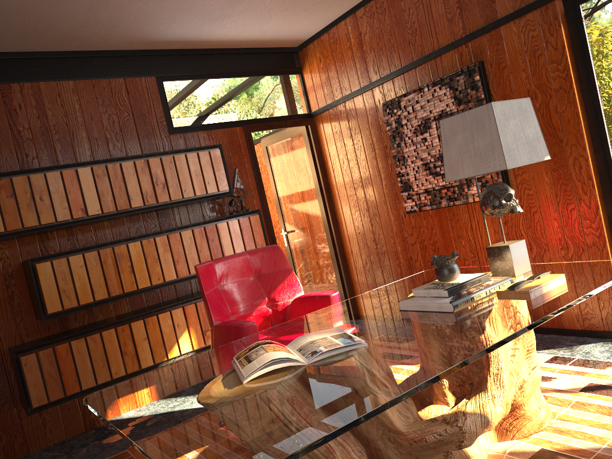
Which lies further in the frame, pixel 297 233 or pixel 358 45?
pixel 297 233

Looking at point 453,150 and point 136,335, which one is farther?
point 136,335

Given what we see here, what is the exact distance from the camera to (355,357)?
1649mm

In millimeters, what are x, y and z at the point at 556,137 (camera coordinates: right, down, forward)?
(1449, -535, 3071)

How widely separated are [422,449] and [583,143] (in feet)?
6.68

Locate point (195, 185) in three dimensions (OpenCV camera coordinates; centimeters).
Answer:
(-80, -32, 383)

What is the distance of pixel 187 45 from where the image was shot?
13.6 feet

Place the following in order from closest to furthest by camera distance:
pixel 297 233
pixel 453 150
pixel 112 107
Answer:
pixel 453 150 < pixel 112 107 < pixel 297 233

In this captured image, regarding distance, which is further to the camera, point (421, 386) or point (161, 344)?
point (161, 344)

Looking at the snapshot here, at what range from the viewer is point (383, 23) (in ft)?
12.9

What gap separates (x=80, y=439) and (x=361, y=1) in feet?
12.1

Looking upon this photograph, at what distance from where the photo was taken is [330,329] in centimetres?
201

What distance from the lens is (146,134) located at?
3993 mm

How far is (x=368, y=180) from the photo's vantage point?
444 centimetres

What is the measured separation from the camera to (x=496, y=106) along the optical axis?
83.2 inches

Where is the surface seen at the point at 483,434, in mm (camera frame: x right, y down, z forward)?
(716, 827, 2141)

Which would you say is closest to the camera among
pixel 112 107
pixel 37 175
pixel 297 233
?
pixel 37 175

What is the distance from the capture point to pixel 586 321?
124 inches

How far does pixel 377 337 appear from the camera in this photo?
182 centimetres

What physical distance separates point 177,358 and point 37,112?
1.92 meters

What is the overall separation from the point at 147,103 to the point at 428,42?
2.11 metres

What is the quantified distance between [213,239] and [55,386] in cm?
139

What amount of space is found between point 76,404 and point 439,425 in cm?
265
